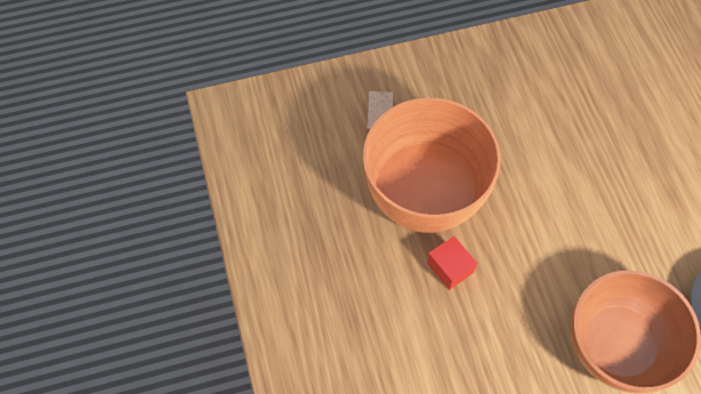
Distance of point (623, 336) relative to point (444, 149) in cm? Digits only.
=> 31
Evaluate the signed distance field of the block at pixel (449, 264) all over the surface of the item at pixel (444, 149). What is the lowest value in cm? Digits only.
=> 1
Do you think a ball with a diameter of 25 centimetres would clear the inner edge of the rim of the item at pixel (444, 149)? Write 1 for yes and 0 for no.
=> 0
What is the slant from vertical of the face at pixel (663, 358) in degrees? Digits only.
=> 46
